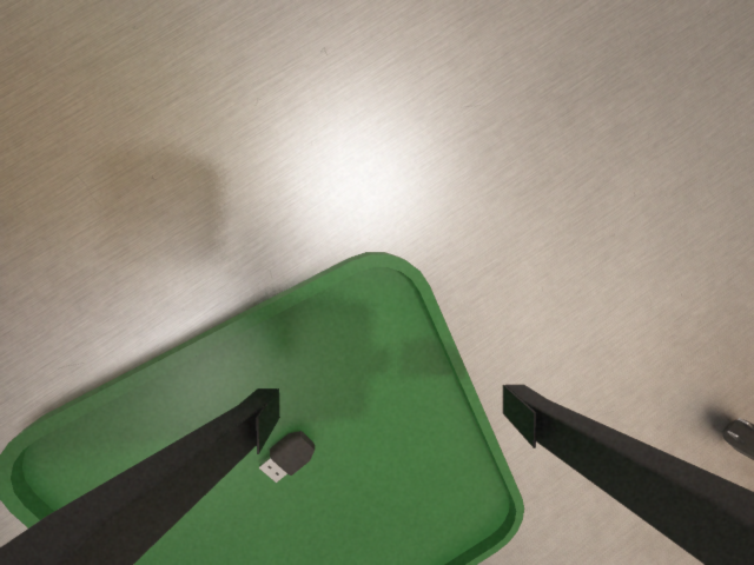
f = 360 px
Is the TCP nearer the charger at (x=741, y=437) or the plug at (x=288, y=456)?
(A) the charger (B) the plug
(B) the plug
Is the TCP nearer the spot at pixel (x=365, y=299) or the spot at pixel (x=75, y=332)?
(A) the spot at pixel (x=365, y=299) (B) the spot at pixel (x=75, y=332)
(A) the spot at pixel (x=365, y=299)
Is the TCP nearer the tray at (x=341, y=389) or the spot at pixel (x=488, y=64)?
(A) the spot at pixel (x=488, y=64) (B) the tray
(B) the tray
